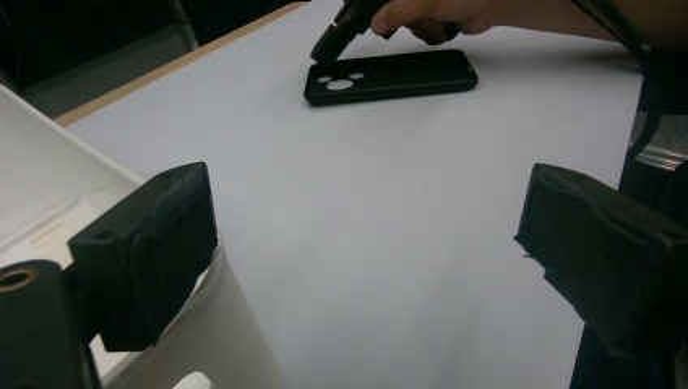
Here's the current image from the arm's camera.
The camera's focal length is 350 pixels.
[request] Please determine whether the surface at x=242, y=365 is closer to the camera than the surface at x=581, y=230.
[reply] no
[request] Checking: how far is the surface at x=580, y=365 from my camera right now?
[reply] 15.0 cm
[request] So how far is the surface at x=581, y=230 from the surface at x=354, y=111?
[reply] 27.7 cm
[request] what is distance of the surface at x=557, y=133 to the camera
[reply] 26.9 cm
[request] Distance from camera to the surface at x=354, y=111 minus distance to the surface at x=408, y=365: what is it?
[reply] 17.4 cm
[request] If you measured straight from the surface at x=580, y=365 to the surface at x=408, y=365 with a ruler, what would you get?
[reply] 7.3 cm
